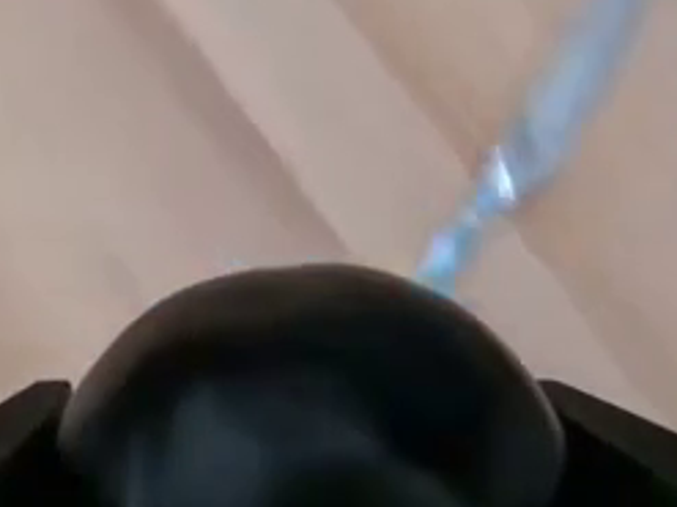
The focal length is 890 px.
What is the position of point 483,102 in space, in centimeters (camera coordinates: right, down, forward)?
(4.5, -4.8, 29.1)

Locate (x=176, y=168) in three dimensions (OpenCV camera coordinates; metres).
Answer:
(-0.055, -0.029, 0.297)

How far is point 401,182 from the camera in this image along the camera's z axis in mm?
290

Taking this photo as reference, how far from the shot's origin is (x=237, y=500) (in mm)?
72

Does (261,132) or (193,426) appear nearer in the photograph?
(193,426)

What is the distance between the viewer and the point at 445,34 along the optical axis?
0.29m

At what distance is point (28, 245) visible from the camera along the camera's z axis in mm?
298

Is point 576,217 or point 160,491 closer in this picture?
point 160,491

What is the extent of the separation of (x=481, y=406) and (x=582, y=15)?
0.24 meters

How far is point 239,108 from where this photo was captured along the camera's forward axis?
298 mm

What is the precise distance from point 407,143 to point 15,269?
0.459 ft

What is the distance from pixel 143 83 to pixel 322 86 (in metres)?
0.06

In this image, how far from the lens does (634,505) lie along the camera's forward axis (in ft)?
0.28

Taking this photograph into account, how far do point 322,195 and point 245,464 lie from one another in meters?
0.22

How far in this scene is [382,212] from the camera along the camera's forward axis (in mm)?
289

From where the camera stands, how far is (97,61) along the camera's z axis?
0.996 feet

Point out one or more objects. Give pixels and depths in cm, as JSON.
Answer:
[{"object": "dark near-black round fruit", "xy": [294, 445], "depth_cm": 7.3}]
